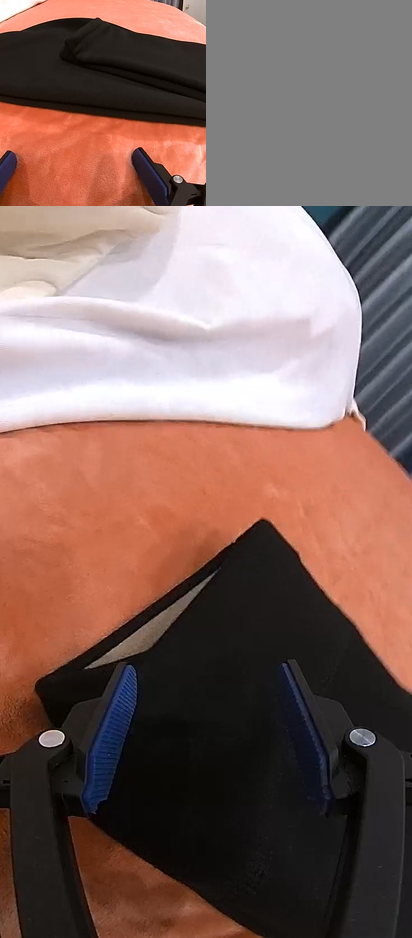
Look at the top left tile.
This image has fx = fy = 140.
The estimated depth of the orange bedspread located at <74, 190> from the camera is 8.8 cm.
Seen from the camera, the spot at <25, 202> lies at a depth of 7.6 cm.
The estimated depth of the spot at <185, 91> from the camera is 16.4 cm.
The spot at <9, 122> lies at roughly 12.1 cm from the camera.
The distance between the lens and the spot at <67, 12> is 45.9 cm.
